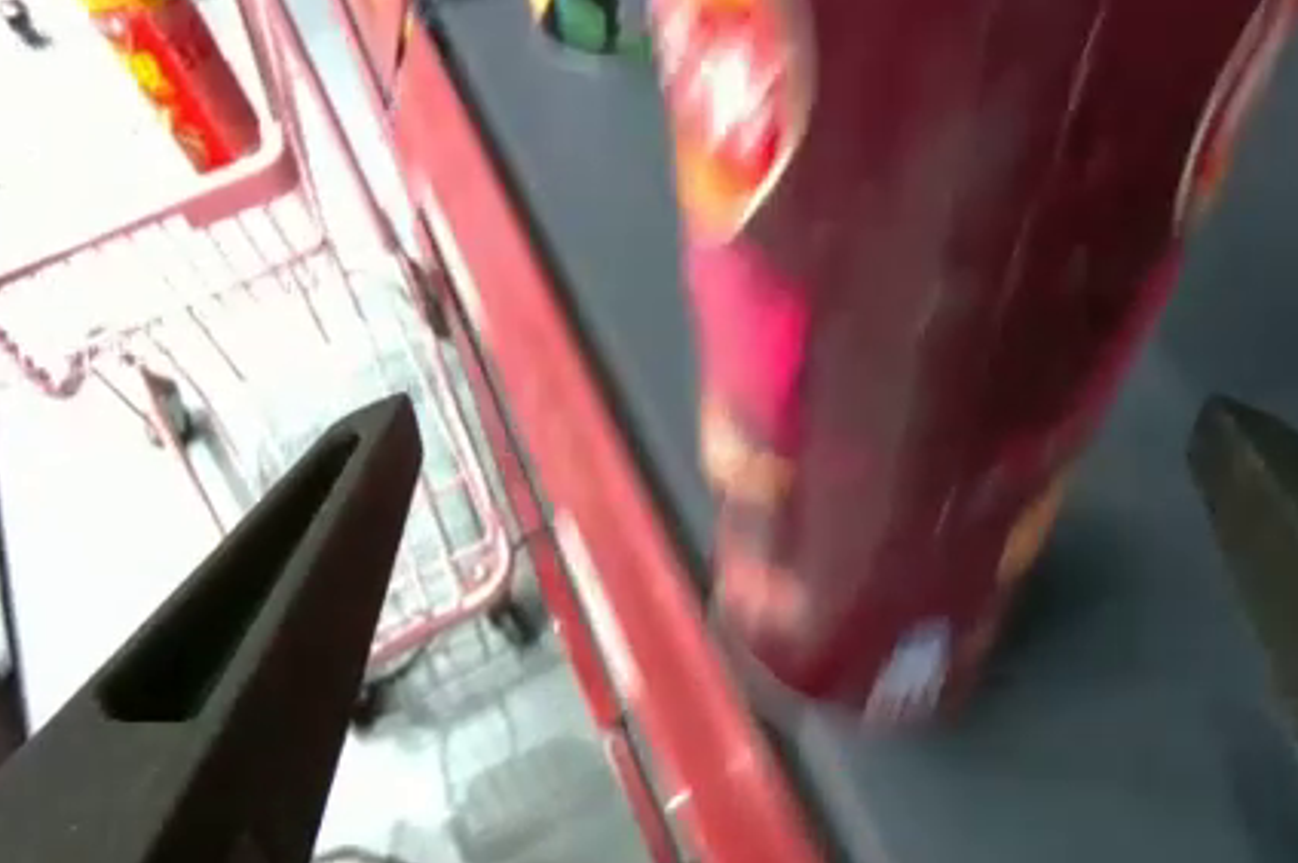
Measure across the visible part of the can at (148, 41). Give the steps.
True size ~ 6.3 cm
Opposite edges: (119, 58), (200, 14)
Apparent size = sqrt((200 - 119)**2 + (58 - 14)**2) = 92 px
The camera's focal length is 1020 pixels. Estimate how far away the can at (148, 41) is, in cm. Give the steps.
Distance = focal length * true size / apparent size = 1020 * 6.3 / 92 = 69.8 cm
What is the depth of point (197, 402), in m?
1.43
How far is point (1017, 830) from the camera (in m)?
0.21
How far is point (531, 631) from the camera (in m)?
1.25
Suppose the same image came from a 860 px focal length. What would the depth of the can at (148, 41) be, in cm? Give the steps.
Distance = focal length * true size / apparent size = 860 * 6.3 / 92 = 58.9 cm
